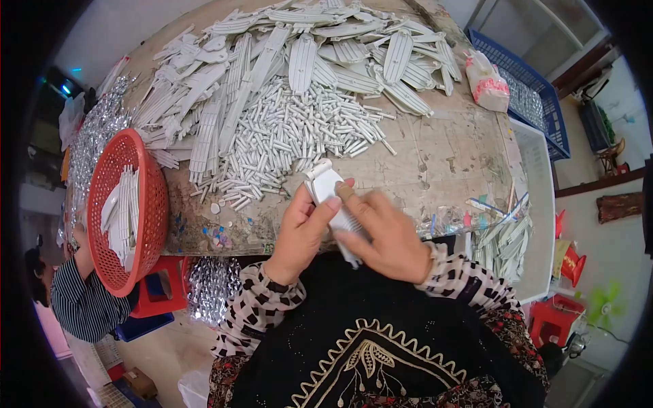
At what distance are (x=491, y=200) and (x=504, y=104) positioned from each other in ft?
0.84

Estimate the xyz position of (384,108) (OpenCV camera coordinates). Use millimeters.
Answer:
(91, -204, 399)

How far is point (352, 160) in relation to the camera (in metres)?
0.38

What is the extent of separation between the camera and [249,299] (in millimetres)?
238

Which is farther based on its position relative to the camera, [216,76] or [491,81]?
[491,81]

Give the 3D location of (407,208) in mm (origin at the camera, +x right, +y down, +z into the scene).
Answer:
(123, 5, 373)

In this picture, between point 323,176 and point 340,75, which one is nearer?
point 323,176

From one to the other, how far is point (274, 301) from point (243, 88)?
38.7 cm

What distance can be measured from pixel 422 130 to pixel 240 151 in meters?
0.37

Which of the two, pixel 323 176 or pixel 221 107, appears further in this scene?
pixel 221 107

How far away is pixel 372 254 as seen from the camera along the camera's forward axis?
24.1 centimetres

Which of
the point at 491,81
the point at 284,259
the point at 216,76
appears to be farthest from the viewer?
the point at 491,81

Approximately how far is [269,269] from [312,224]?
0.09m

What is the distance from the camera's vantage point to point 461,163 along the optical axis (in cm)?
38.5

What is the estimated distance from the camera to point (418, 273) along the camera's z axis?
24.5 cm

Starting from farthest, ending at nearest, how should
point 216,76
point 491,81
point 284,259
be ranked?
point 491,81 > point 216,76 > point 284,259

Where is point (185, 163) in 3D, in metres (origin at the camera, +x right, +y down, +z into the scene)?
(-0.383, -0.103, 0.403)

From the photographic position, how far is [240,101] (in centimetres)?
34.3

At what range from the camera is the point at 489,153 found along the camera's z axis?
39.0 centimetres

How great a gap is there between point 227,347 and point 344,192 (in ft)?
0.94

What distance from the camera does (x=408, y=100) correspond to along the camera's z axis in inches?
15.13

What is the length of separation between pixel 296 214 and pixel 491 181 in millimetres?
422

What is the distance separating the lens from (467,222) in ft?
1.21
